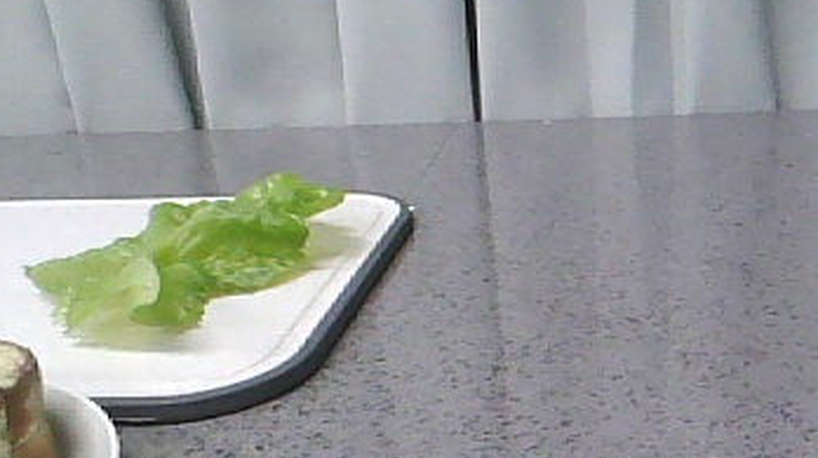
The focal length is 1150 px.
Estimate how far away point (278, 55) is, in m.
0.798
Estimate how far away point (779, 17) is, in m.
0.750
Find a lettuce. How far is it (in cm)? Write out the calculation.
Pixel: (203, 252)
Edges: (61, 320), (334, 189)
Span in pixels = sqrt((334 - 61)^2 + (320 - 189)^2) = 303 px
True span ≈ 13.3 cm
Distance from the camera = focal length * true span / span in pixels = 1150 * 13.3 / 303 = 50.5 cm
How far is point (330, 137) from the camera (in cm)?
76.0
